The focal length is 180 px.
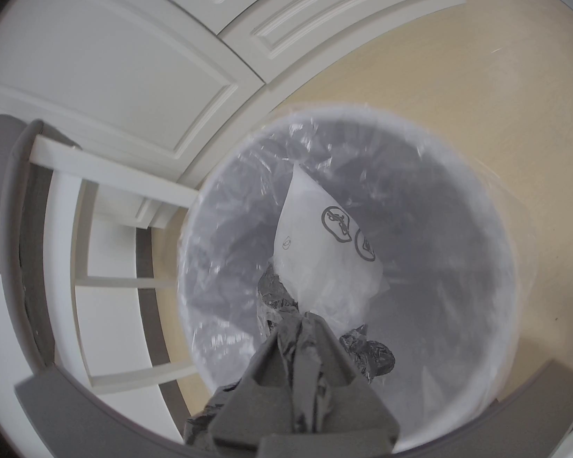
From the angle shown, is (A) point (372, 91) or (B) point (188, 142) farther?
(B) point (188, 142)

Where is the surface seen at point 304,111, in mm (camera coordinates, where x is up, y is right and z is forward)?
(75, 11, 103)

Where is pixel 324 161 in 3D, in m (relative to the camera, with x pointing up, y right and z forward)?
(0.050, 0.028, 0.128)

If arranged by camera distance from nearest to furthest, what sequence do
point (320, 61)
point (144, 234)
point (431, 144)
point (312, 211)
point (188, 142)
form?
point (431, 144), point (312, 211), point (320, 61), point (188, 142), point (144, 234)

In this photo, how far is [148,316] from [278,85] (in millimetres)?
1097

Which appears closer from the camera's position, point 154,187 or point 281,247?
point 281,247

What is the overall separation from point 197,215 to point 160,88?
41.9 centimetres

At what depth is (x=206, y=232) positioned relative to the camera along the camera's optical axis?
164 mm

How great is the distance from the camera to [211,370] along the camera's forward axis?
12.6 centimetres

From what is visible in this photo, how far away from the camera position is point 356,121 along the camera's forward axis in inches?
3.39

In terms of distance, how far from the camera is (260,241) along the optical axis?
0.636 feet

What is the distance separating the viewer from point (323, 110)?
0.314 ft

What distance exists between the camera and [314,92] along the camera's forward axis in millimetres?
413

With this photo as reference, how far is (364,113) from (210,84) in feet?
1.528

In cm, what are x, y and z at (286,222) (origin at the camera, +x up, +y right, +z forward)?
(0.4, 0.0, 10.6)

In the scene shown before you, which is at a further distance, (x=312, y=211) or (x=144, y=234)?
(x=144, y=234)

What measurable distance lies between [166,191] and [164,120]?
357 millimetres

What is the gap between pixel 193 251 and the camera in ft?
0.533

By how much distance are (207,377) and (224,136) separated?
59.4 centimetres

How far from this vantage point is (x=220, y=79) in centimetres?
35.3

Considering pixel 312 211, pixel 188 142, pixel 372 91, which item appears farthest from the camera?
pixel 188 142

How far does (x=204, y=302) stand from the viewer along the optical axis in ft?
0.525

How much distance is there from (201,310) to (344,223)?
150mm
